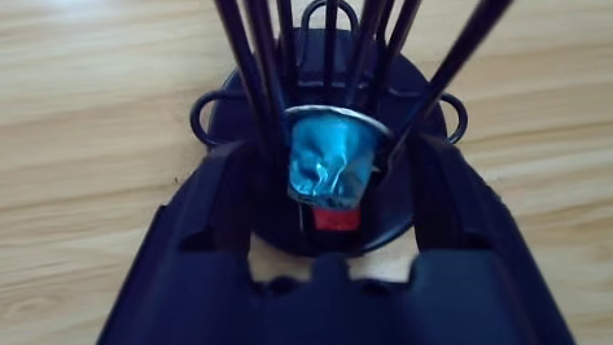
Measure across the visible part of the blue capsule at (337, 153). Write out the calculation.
Real size: about 3.0 cm
Edge pixels: (337, 108), (337, 209)
Apparent size = 209 - 108 = 101 px
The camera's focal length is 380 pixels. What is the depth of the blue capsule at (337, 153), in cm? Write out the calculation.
Distance from the camera = focal length * real size / apparent size = 380 * 3.0 / 101 = 11.3 cm
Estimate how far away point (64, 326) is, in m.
0.157
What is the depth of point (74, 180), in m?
0.172
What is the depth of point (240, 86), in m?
0.173
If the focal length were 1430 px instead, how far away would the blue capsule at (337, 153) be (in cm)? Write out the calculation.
Distance from the camera = focal length * real size / apparent size = 1430 * 3.0 / 101 = 42.5 cm
